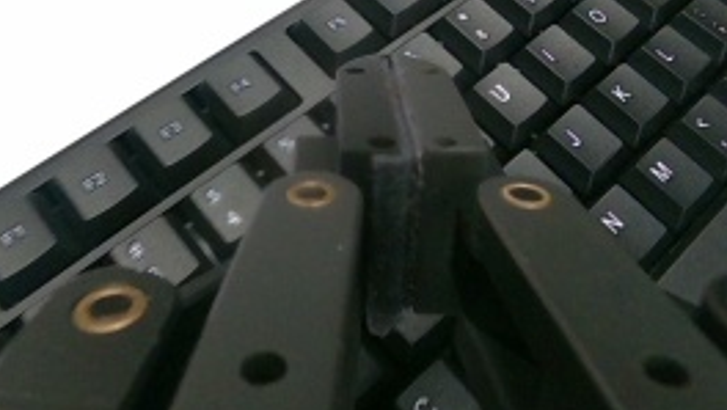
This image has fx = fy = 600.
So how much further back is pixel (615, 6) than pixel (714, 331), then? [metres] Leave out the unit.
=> 0.087
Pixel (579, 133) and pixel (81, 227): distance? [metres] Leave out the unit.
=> 0.110
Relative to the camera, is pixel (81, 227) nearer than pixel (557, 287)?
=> No
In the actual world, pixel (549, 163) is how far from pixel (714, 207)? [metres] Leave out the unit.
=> 0.040
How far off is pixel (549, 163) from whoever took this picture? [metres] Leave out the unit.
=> 0.136
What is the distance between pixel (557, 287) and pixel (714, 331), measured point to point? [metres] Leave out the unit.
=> 0.018
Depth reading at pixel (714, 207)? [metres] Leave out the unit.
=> 0.139
